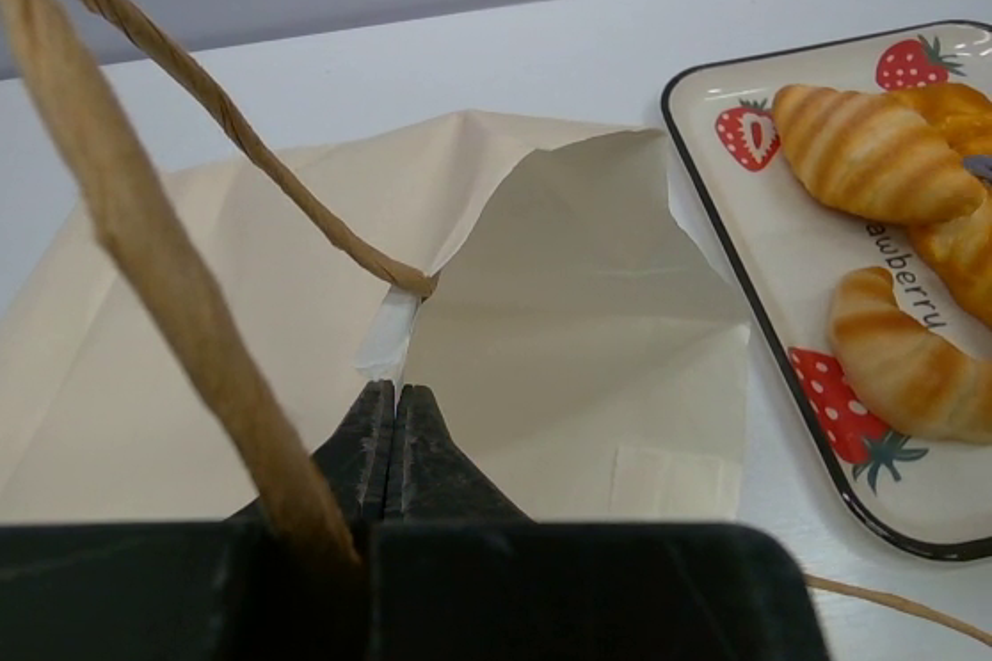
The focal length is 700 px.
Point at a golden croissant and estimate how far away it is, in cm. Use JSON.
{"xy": [911, 377], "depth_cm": 35.2}
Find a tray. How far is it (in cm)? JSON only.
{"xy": [918, 493], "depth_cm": 35.7}
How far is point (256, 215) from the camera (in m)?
0.47
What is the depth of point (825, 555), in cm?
34.7
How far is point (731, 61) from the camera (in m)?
0.51
